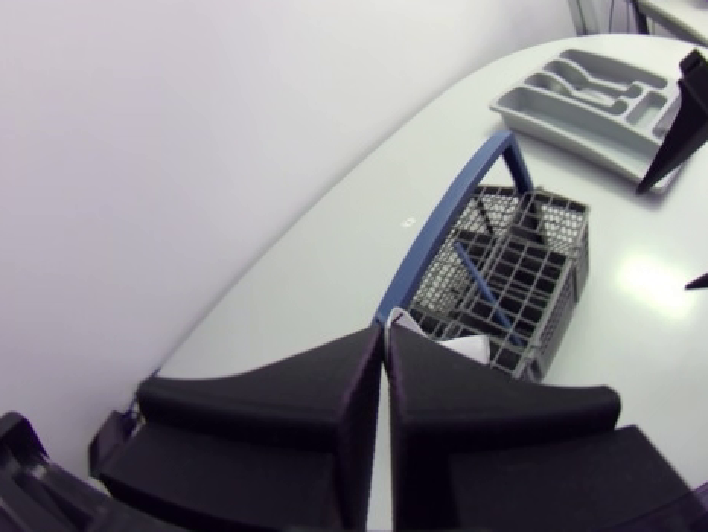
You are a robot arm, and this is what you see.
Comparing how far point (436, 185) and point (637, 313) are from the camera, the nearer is point (637, 313).
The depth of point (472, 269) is 27 centimeters.
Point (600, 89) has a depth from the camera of 48 centimeters.
